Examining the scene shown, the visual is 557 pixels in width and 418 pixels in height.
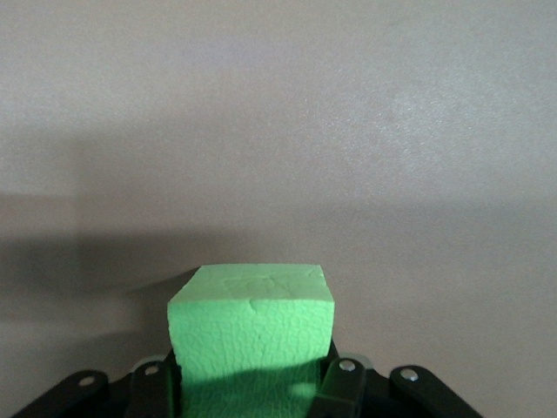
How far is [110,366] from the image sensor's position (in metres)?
0.175

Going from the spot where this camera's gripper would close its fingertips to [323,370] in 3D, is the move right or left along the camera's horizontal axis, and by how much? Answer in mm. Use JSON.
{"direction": "right", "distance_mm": 26}

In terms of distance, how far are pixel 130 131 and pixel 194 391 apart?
0.401 ft

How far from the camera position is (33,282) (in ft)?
0.558

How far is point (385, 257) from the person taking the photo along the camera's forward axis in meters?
0.176

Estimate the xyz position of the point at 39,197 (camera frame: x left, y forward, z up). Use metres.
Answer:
(0.121, 0.167, 0.007)

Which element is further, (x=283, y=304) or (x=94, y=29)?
(x=94, y=29)

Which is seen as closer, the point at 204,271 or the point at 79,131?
the point at 204,271

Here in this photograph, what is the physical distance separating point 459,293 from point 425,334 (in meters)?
0.029

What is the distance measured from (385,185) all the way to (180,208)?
0.105 meters

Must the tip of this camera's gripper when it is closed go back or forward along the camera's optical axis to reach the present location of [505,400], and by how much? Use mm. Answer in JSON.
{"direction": "forward", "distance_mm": 21}

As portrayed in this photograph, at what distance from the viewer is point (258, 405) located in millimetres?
119

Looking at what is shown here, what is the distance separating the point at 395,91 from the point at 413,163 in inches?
1.47

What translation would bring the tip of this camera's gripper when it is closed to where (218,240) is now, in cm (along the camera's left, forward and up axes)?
(2.1, 0.8, 4.4)

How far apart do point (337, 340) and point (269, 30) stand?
16.2 cm

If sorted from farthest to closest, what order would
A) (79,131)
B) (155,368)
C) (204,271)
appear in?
1. (79,131)
2. (204,271)
3. (155,368)

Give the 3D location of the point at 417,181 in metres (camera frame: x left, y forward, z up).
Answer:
(-0.071, 0.173, 0.015)

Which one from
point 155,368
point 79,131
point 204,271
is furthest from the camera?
point 79,131

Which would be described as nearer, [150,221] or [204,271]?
[204,271]

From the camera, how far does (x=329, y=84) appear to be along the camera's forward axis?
0.168m

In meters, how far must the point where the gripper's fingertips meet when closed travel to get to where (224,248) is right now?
0.045

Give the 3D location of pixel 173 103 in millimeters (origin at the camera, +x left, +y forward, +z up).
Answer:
(53, 166, 53)

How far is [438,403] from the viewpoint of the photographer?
9.3 cm

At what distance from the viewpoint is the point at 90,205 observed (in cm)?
16.8

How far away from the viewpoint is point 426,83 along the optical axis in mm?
170

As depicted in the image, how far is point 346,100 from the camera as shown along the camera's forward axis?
0.169 meters

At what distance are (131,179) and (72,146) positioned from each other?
0.033 m
